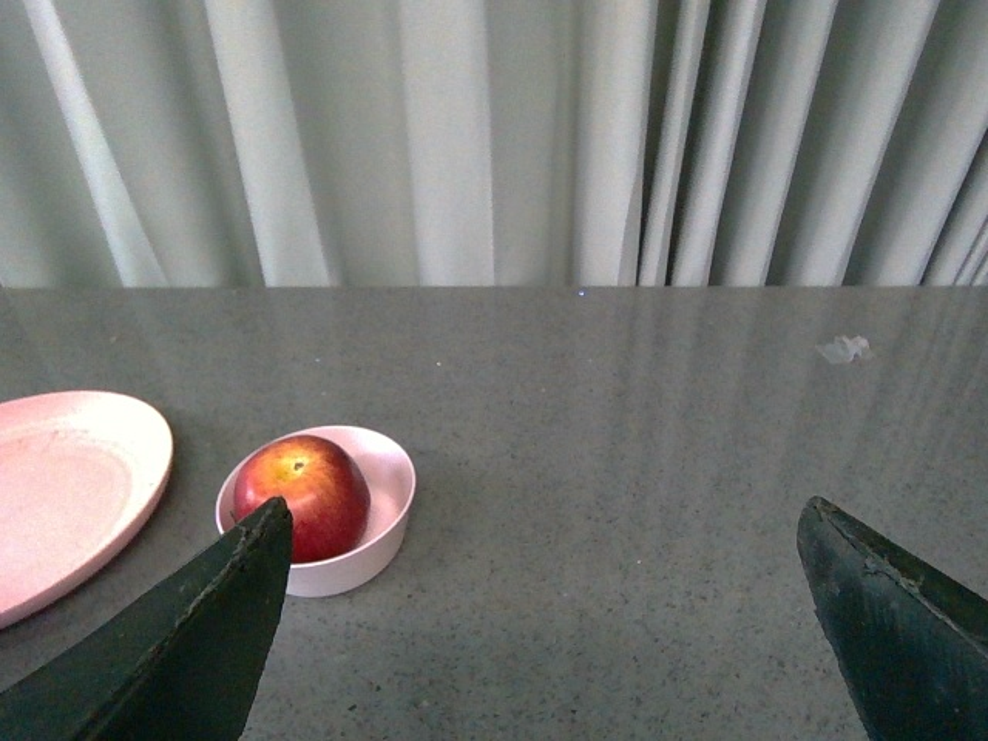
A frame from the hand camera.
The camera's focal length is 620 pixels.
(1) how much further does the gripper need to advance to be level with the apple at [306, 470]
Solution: 0.203 m
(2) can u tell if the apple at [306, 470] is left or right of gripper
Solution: left
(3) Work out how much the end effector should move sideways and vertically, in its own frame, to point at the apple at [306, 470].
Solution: left: 0.117 m; down: 0.153 m
